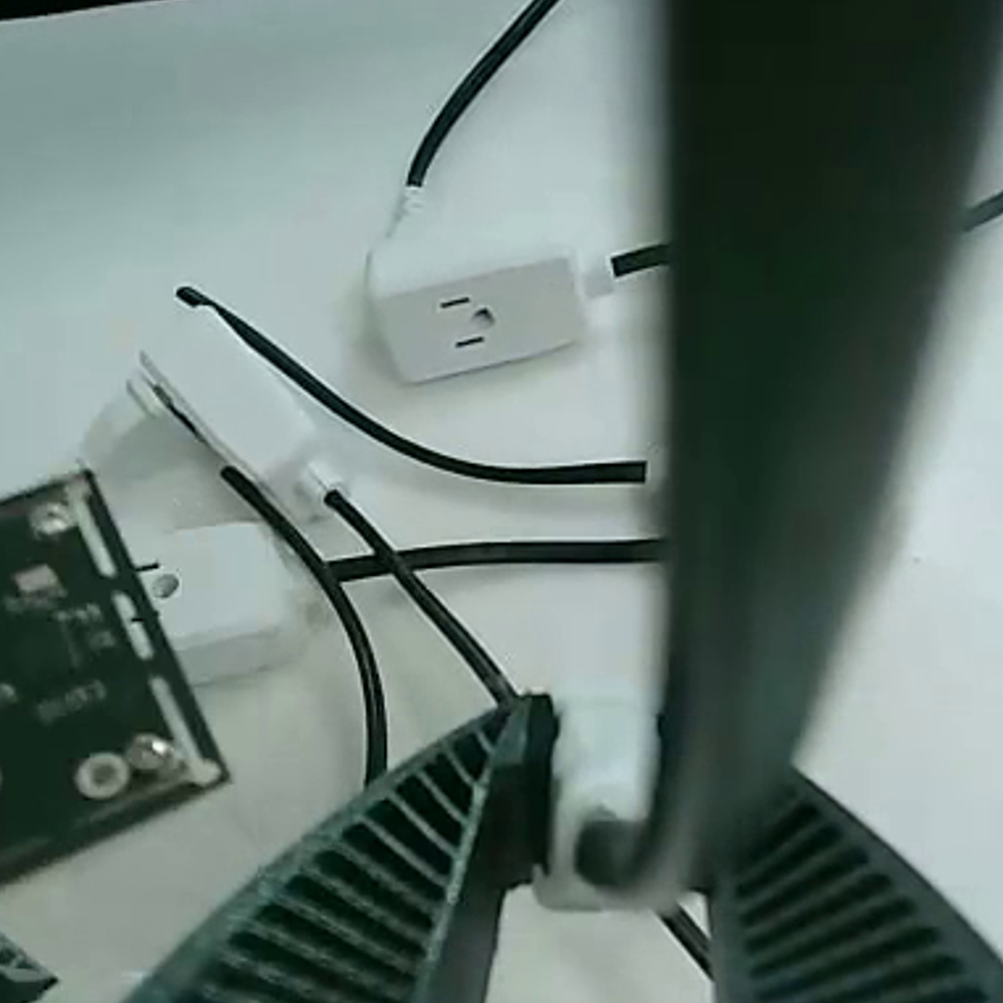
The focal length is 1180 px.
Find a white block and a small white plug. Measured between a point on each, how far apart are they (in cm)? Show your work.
White block: at (219, 577), depth ≈ 24.6 cm
Small white plug: at (588, 798), depth ≈ 11.9 cm
Gap across the image ≈ 8.6 cm
Depth gap = 24.6 - 11.9 = 12.7 cm
Total distance = sqrt(gap across the image^2 + depth gap^2) = sqrt(8.6^2 + 12.7^2) = 15.3 cm
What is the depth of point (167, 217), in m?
0.326
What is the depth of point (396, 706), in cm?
25.1
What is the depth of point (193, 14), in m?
0.365
